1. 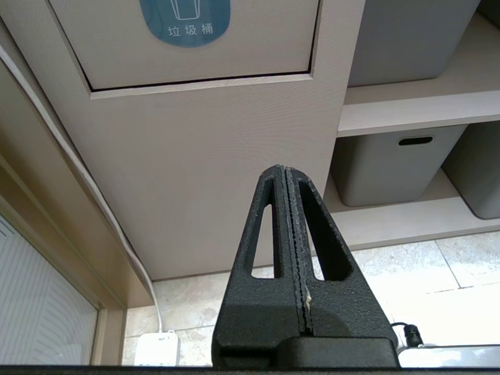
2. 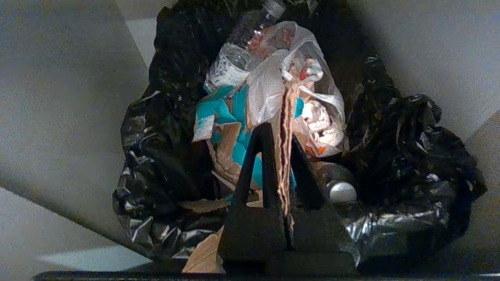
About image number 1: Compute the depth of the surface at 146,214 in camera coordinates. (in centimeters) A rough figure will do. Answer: Depth: 66 centimeters.
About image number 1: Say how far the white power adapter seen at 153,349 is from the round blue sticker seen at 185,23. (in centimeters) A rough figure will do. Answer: Just about 70 centimeters.
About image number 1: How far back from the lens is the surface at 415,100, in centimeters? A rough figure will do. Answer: The camera is 60 centimeters from the surface at 415,100.
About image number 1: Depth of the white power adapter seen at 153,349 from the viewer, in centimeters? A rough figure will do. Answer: The camera is 78 centimeters from the white power adapter seen at 153,349.
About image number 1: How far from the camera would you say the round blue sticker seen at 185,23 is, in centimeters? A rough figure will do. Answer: 40 centimeters from the camera.
